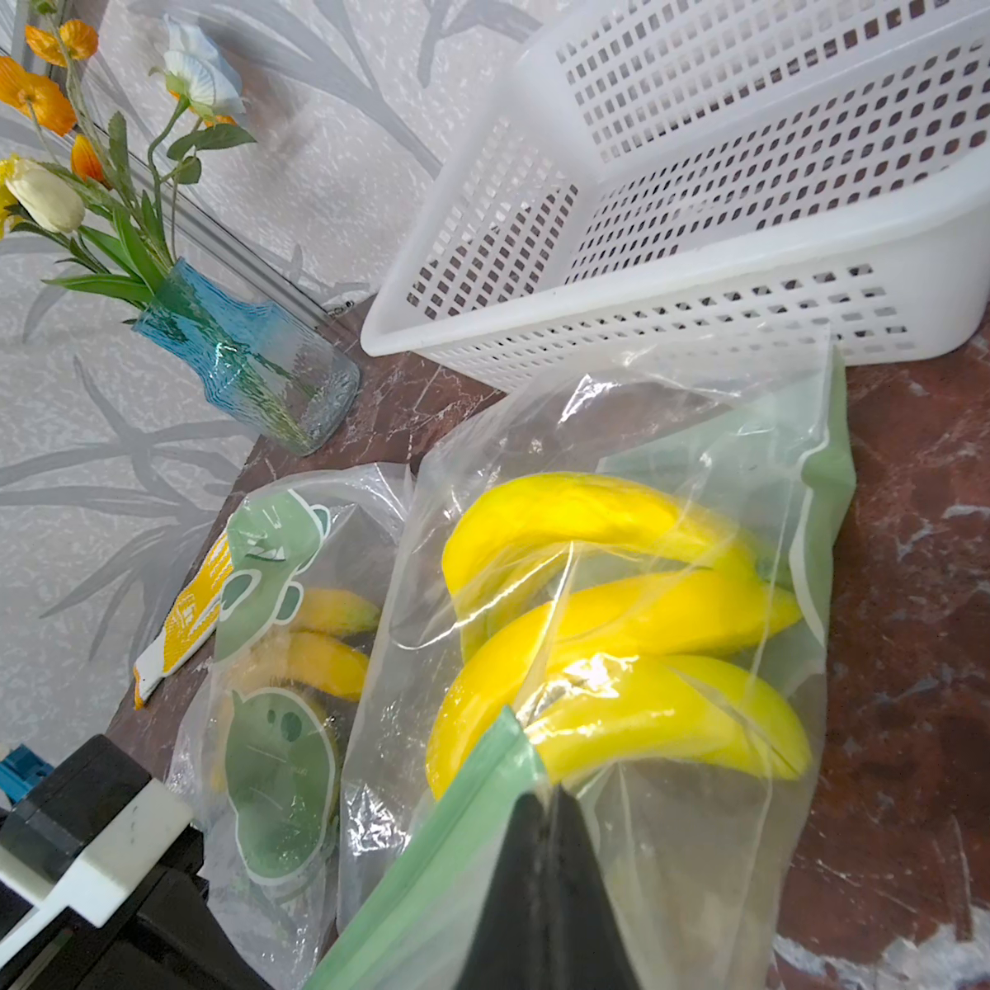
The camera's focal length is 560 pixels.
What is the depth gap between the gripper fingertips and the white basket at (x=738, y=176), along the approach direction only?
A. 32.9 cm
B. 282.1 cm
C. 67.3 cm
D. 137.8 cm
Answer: A
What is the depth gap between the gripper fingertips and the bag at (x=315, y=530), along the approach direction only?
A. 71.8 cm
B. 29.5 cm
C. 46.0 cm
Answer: B
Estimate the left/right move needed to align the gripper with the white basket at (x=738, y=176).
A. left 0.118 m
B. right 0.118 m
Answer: B
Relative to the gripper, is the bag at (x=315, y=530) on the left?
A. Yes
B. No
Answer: A
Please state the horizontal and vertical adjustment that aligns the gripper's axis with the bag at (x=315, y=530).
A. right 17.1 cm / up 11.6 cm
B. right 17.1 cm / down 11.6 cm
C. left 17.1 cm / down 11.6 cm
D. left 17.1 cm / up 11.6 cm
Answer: C
